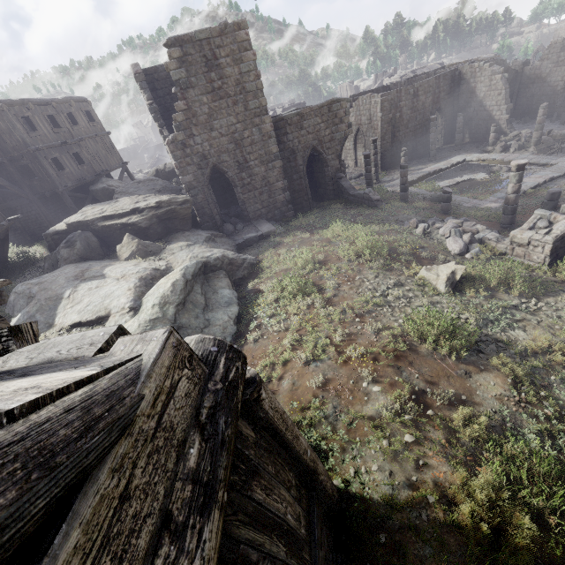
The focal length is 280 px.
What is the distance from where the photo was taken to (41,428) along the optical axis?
2.97 ft

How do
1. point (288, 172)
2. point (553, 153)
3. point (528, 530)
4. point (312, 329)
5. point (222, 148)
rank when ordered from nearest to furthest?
point (528, 530) < point (312, 329) < point (222, 148) < point (288, 172) < point (553, 153)

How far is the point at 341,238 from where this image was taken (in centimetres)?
1366

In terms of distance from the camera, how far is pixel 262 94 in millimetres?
15594

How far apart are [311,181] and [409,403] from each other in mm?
20957

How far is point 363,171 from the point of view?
31.1 metres

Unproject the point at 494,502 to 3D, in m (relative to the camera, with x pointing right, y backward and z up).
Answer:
(2.99, -3.98, -3.10)

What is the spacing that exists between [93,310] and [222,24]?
14.5m

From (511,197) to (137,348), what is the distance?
17.0 metres

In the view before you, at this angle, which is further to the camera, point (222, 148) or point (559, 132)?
point (559, 132)

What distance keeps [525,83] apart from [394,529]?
4596cm

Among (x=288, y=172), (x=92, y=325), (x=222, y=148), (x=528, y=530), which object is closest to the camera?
(x=528, y=530)

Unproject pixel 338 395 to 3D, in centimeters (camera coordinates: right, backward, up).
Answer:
(120, -603, -242)

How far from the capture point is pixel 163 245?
14.0m

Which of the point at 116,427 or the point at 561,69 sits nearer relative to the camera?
the point at 116,427

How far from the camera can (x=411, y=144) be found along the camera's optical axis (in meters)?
29.9

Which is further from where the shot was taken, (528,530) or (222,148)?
(222,148)

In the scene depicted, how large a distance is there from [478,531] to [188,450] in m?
4.57

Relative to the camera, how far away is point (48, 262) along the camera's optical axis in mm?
14789

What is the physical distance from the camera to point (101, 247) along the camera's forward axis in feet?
48.5

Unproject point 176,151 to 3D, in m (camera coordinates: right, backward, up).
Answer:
(-5.75, -15.26, 7.08)

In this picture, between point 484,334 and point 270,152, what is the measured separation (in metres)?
14.6

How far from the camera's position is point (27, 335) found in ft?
5.01
